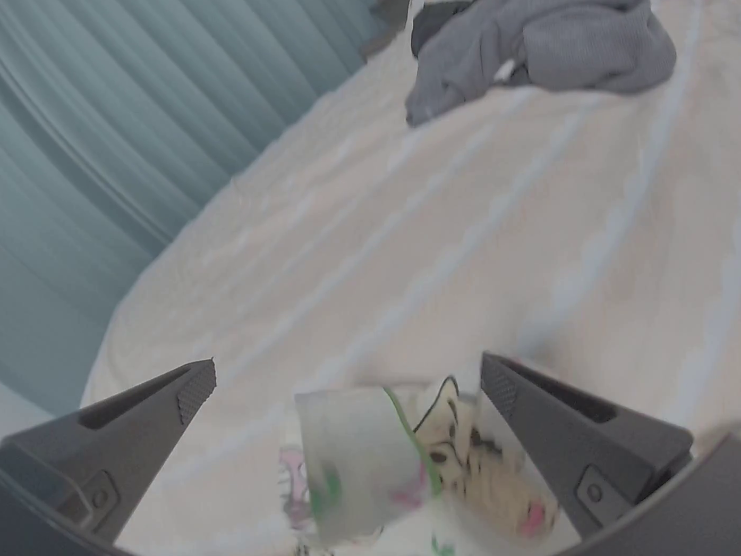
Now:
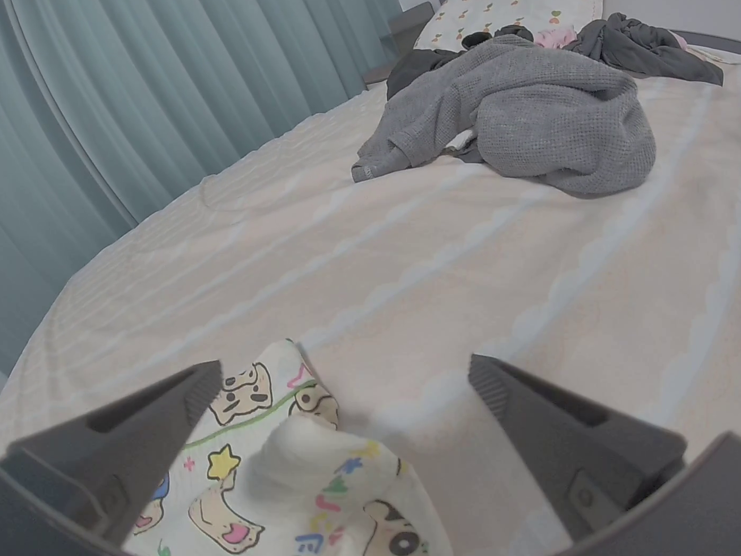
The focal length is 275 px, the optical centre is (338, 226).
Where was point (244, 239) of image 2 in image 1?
[316, 207]
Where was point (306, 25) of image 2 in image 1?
[294, 11]
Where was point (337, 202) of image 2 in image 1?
[407, 148]
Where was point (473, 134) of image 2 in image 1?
[518, 60]
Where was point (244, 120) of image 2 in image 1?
[254, 115]
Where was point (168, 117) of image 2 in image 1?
[180, 128]
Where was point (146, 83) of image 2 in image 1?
[151, 100]
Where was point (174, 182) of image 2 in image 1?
[198, 190]
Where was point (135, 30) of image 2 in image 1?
[127, 52]
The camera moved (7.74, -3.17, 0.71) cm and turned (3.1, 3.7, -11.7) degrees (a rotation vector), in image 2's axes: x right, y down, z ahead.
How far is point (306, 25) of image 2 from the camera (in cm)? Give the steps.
In image 1: (294, 11)
Lens distortion: too large to triangulate
Depth by eye ≈ 109.9 cm
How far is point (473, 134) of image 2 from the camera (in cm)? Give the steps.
In image 1: (518, 60)
Lens distortion: too large to triangulate
Depth by eye ≈ 27.8 cm
